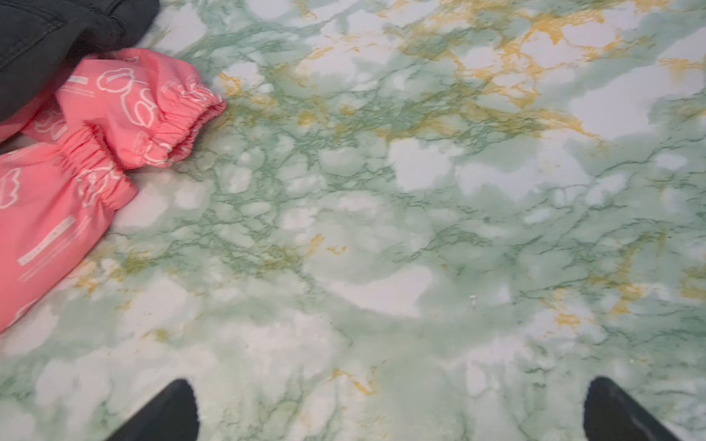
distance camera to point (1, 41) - 34 centimeters
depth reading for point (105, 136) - 34 centimeters
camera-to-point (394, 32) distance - 33 centimeters
